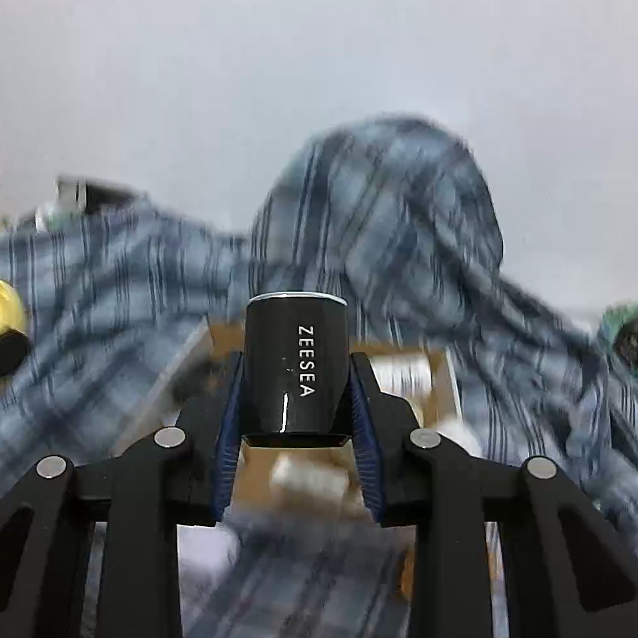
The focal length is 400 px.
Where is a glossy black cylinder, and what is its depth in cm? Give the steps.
Position in the image: (297, 343)
Edge pixels: (244, 369), (348, 369)
Apparent size = 348 - 244 = 104 px
Real size ≈ 2.8 cm
Distance from the camera = focal length · real size / apparent size = 400 · 2.8 / 104 = 10.8 cm
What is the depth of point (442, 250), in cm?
34.3
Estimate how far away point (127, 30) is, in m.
0.52
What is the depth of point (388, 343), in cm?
37.9
